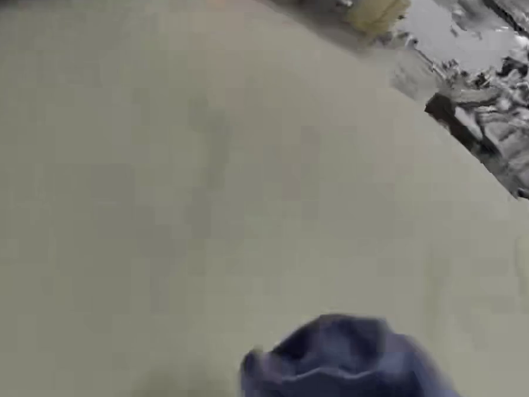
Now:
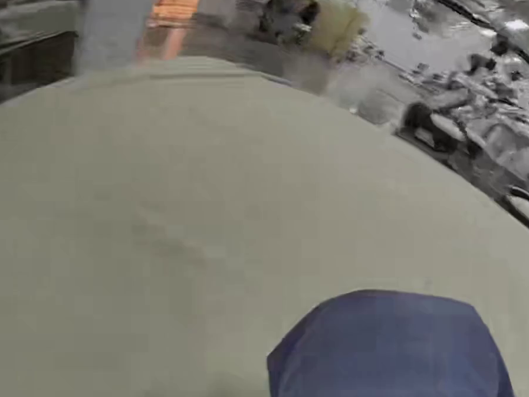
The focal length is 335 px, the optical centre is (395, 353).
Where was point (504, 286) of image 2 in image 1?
[506, 252]
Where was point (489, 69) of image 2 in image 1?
[521, 74]
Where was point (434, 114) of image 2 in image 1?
[458, 108]
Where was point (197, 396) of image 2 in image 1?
[209, 236]
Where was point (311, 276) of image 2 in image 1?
[331, 182]
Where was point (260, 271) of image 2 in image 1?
[286, 165]
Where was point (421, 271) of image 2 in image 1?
[431, 212]
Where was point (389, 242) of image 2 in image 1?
[404, 182]
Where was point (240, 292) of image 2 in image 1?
[265, 174]
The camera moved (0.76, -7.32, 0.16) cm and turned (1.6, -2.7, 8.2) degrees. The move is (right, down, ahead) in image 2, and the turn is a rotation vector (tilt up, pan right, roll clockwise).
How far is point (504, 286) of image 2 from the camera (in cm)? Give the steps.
In image 1: (506, 252)
Lens distortion: too large to triangulate
Depth ~ 53.0 cm
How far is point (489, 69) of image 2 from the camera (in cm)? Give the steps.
In image 1: (521, 74)
Lens distortion: too large to triangulate
Depth ~ 251.2 cm
